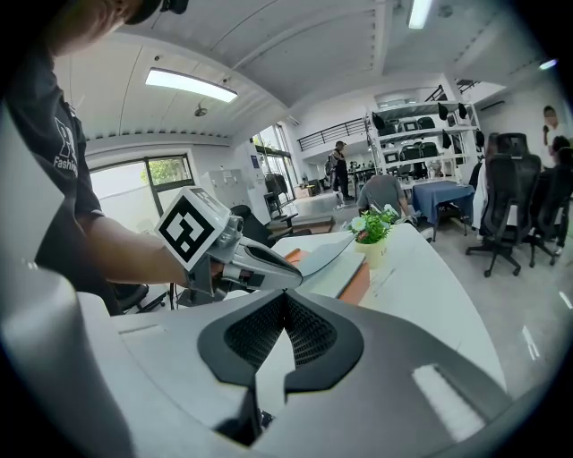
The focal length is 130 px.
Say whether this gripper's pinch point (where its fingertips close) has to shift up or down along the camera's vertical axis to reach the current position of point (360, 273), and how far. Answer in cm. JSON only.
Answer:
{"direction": "down", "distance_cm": 5.1}

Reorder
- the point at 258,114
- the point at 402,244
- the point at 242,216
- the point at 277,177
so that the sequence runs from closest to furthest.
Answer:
the point at 402,244
the point at 242,216
the point at 258,114
the point at 277,177

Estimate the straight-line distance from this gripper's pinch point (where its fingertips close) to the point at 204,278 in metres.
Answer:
0.084

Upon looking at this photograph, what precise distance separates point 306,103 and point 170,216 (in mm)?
3312

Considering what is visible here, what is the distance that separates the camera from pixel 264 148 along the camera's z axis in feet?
15.200

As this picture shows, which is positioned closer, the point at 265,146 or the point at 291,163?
the point at 265,146

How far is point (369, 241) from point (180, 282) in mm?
429

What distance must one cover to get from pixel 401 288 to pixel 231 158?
13.572ft

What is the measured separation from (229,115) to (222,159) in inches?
45.29

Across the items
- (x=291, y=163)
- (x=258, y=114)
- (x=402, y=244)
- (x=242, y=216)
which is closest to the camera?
(x=402, y=244)

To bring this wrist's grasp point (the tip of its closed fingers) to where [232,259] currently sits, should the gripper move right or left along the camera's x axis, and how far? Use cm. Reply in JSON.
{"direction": "left", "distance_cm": 5.4}

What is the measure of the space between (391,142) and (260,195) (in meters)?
3.283

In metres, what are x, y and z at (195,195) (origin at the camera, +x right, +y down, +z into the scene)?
(-0.093, -0.030, 0.120)

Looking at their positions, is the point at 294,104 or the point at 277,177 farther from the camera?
the point at 277,177

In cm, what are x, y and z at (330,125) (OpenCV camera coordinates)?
(198.6, -457.5, 525.4)

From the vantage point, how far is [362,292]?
0.895ft

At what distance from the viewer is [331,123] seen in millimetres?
5231

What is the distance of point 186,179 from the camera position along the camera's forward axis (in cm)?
257.7

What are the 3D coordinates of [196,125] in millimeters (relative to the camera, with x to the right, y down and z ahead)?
(-1877, -2050, 2100)

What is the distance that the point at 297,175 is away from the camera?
543.8cm

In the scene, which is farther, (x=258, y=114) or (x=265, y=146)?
(x=265, y=146)

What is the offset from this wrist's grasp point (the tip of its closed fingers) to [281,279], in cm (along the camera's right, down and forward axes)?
(-0.1, 1.6, 5.7)

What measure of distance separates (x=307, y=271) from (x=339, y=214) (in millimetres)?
2730

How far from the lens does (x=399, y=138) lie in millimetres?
1526

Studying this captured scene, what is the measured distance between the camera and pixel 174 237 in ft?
0.374

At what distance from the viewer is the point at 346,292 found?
227mm

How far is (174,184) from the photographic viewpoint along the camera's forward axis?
2.325 metres
